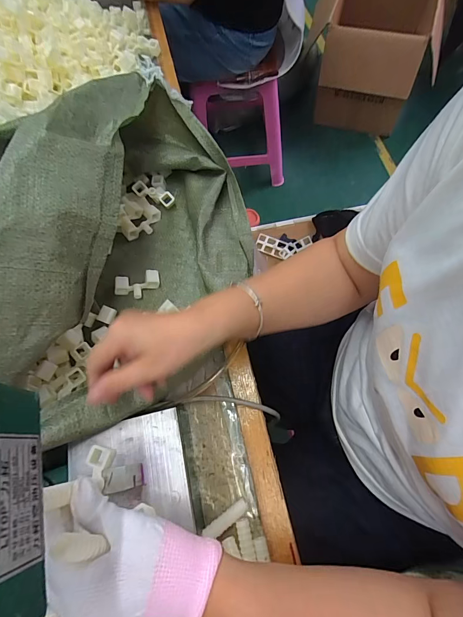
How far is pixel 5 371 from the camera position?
31.1 centimetres

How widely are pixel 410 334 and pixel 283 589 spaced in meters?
0.212

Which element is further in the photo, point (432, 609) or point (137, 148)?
point (137, 148)

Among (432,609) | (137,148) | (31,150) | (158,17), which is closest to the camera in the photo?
(432,609)

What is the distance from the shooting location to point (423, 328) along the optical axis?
244 millimetres

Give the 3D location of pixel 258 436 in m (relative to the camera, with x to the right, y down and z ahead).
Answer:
(0.030, 0.143, 0.378)

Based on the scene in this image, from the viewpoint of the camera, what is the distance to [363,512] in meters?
0.409

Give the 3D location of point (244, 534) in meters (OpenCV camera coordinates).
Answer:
(0.013, 0.234, 0.354)

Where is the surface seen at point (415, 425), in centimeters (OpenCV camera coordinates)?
(14.6, 9.2, 26.4)

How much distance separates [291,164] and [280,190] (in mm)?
151

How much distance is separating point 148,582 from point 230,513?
152 mm

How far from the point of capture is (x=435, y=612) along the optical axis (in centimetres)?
25.5

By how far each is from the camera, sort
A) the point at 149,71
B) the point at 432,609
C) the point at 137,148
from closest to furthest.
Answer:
1. the point at 432,609
2. the point at 149,71
3. the point at 137,148

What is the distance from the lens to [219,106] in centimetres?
140.9

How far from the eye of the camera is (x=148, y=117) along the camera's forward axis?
0.526 meters

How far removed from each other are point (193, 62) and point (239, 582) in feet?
3.578

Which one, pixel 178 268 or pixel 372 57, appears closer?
pixel 178 268

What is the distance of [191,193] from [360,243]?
27.4cm

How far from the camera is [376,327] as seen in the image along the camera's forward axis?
0.292 meters

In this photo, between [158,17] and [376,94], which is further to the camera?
[376,94]

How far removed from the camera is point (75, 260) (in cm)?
34.5

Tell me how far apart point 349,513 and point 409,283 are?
1.028 feet

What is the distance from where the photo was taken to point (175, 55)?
0.884 m
